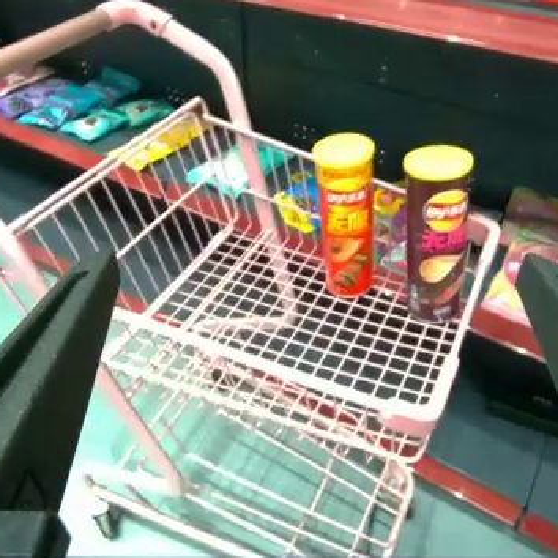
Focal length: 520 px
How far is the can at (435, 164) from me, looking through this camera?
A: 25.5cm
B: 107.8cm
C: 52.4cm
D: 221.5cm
C
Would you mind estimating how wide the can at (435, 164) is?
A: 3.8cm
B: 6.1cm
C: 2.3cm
B
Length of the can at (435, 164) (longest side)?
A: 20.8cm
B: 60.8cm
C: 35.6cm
A
